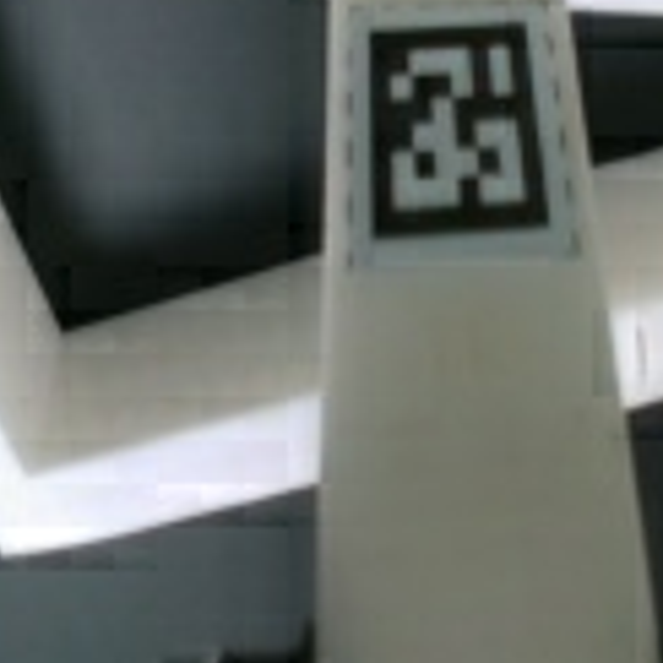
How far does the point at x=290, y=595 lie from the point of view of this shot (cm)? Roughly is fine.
32 cm.
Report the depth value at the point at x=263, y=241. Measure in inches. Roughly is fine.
I'd estimate 10 in.
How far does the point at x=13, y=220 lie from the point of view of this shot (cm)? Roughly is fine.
About 25 cm from the camera.
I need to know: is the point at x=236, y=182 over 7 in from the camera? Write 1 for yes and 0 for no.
1
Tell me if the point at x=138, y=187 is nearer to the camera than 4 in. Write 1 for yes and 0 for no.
0
